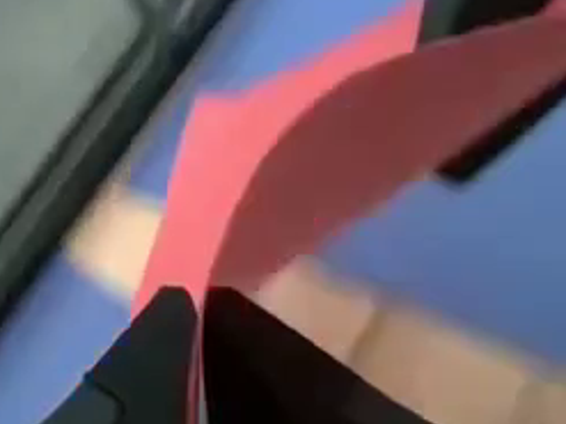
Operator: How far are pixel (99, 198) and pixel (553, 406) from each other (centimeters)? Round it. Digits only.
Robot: 26
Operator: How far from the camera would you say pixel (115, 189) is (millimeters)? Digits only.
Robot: 439
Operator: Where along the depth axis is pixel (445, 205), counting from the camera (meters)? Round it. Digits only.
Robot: 0.36
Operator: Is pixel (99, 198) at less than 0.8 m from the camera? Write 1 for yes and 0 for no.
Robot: 1
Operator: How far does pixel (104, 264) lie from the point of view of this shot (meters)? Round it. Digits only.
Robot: 0.41
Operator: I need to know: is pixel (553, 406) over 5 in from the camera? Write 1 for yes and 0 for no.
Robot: 1
